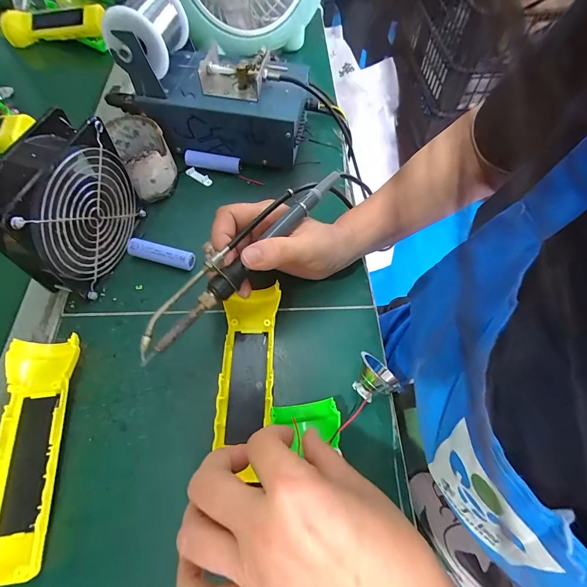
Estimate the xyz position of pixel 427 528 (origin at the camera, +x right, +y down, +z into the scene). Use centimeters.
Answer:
(12.6, 22.1, 31.3)

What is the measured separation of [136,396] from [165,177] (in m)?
0.23

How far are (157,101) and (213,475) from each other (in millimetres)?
369

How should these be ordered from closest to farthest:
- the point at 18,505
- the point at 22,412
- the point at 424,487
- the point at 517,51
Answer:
the point at 18,505 → the point at 22,412 → the point at 424,487 → the point at 517,51

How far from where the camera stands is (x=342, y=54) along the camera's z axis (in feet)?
3.67

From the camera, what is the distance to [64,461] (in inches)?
9.89

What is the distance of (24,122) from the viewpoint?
1.215 feet

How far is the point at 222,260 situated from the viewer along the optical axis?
0.809 ft

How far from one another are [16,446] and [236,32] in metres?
0.55

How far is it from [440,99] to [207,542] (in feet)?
4.00

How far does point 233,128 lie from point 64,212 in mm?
196

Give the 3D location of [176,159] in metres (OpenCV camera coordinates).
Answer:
(-0.148, -0.169, 0.419)

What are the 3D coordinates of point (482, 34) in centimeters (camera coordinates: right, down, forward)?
(49.4, -67.6, 86.9)

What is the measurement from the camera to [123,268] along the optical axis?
337 mm

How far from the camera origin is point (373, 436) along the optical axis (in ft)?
0.89

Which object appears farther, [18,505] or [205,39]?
[205,39]

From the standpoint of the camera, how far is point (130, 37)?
313 millimetres

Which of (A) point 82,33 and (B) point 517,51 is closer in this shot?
(A) point 82,33

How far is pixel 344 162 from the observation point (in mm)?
424

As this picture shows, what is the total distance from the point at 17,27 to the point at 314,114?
0.50 m

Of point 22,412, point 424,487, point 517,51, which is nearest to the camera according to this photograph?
point 22,412

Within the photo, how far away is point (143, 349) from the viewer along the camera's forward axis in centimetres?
22.8
